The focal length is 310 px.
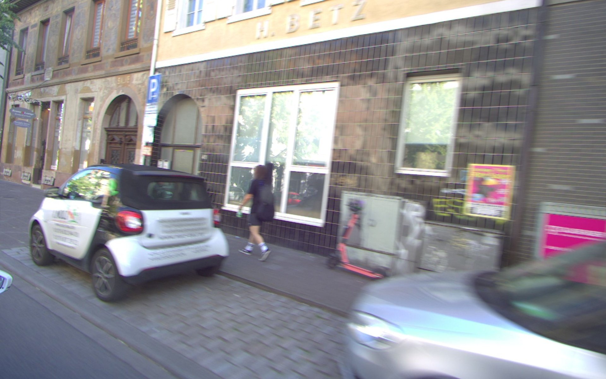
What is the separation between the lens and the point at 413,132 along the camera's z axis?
6.07m

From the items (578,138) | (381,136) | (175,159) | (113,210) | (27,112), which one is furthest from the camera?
(27,112)

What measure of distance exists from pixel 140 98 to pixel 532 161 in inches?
424

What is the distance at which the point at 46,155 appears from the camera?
13.7m

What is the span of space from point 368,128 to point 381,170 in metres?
0.86

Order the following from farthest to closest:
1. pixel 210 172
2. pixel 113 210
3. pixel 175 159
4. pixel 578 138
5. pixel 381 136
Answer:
1. pixel 175 159
2. pixel 210 172
3. pixel 381 136
4. pixel 578 138
5. pixel 113 210

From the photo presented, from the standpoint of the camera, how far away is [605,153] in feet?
14.5

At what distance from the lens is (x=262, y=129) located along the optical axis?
778 cm

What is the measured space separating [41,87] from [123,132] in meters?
6.94

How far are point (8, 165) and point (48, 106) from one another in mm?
4367

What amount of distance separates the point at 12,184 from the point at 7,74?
6241 millimetres

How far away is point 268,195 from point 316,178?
150 centimetres

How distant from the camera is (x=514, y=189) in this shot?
4.94 meters

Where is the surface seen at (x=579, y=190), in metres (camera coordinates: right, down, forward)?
(4.02, -0.11, 4.55)

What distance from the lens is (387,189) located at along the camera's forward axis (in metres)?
5.97

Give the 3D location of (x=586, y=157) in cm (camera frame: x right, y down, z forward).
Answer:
(411, -57, 453)

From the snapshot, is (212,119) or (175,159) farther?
(175,159)

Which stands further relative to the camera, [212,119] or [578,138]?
[212,119]

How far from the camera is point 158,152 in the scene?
10034 mm

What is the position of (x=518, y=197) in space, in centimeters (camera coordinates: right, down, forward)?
(334, 0, 485)

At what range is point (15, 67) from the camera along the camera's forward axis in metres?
16.3

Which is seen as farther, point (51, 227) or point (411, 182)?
point (411, 182)

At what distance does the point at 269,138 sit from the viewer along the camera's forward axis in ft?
25.0
